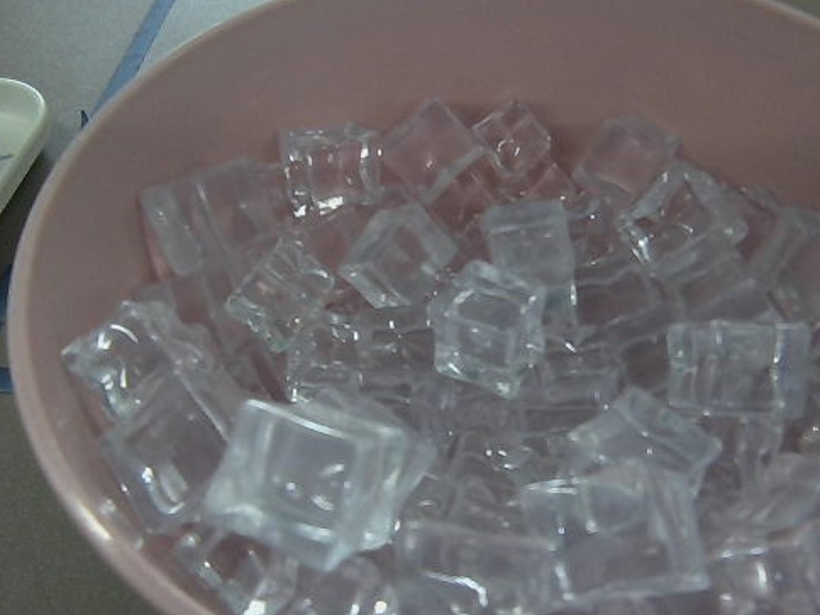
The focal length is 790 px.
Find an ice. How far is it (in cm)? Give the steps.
Location: (485, 317)
Endpoints: (429, 305), (543, 347)
Size in pixels = sqrt((543 - 429)^2 + (347 - 305)^2) = 121 px
Physical size: about 3.0 cm
Depth = focal length * physical size / size in pixels = 790 * 3.0 / 121 = 19.6 cm
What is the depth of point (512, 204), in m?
0.239
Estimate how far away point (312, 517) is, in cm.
13.1
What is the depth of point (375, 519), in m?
0.135
